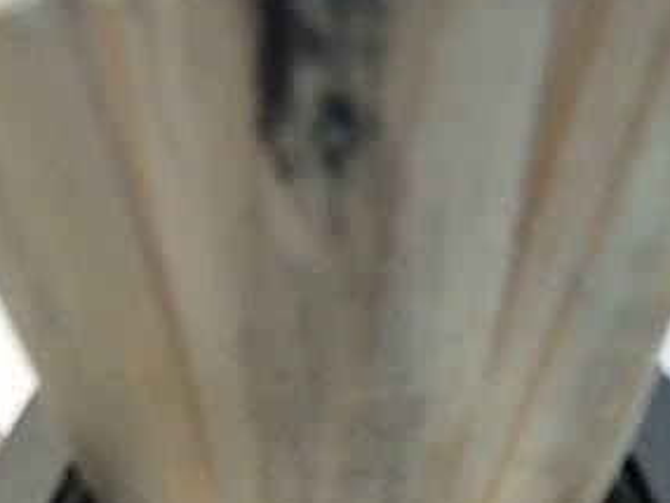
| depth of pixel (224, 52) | 45 mm |
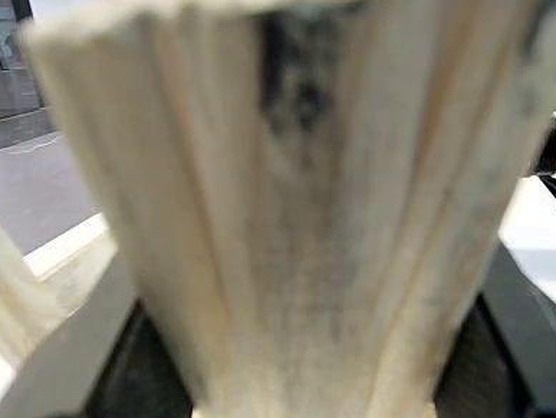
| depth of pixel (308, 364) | 64 mm |
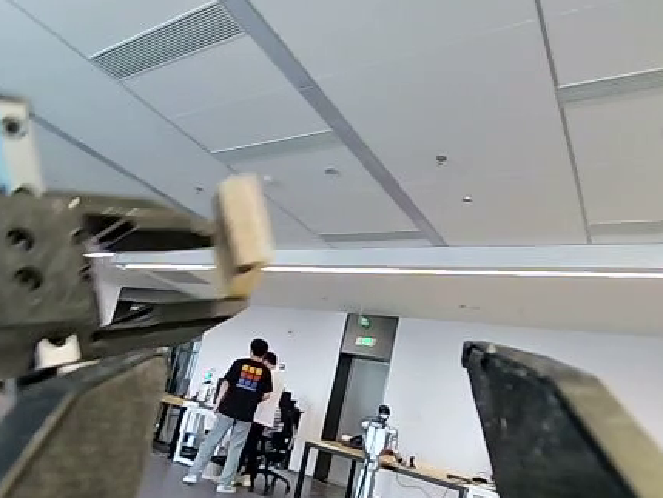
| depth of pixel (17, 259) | 148 mm |
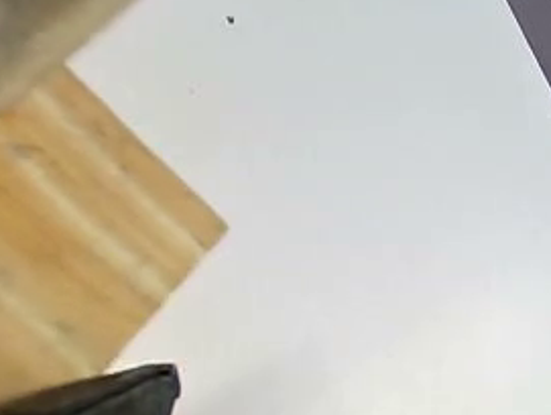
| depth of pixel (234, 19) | 174 mm |
